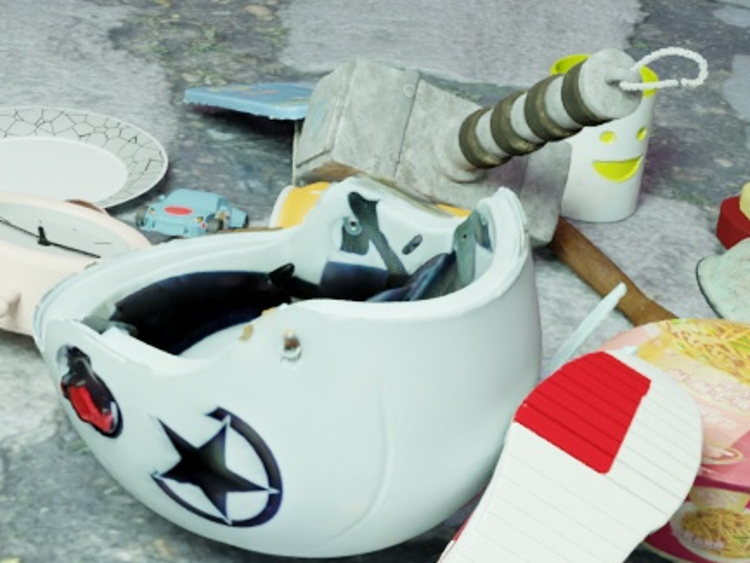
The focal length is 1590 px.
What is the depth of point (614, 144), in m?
1.178
